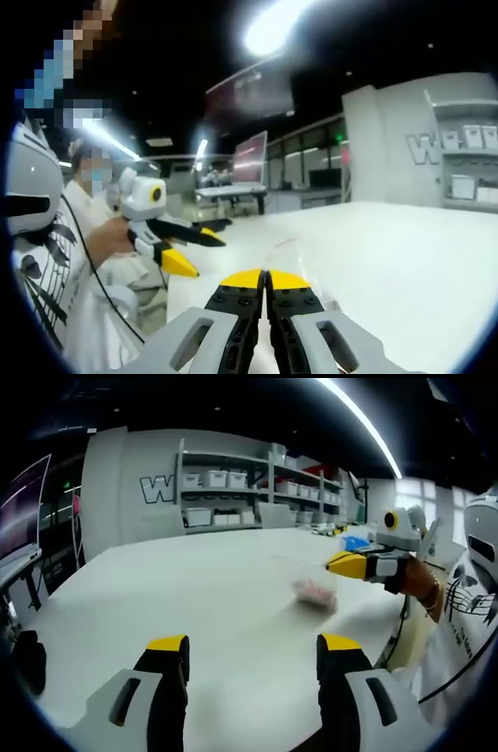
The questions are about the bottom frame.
**Question:** closer to camera: pixel (192,493) or the white counter at (195,588)?
(A) the white counter at (195,588) (B) pixel (192,493)
**Answer:** (A) the white counter at (195,588)

**Question:** How far does pixel (294,629) lie from the point of view of this shot?
(A) 3.6 in (B) 7.8 in
**Answer:** (B) 7.8 in

**Question:** Give the 3D distance separating the white counter at (195,588) and pixel (230,497).
(A) 117.0 in (B) 234.5 in
**Answer:** (A) 117.0 in

**Question:** Report the depth value at pixel (135,447).
(A) 66.0 in (B) 199.3 in (C) 346.5 in (D) 114.7 in
**Answer:** (A) 66.0 in

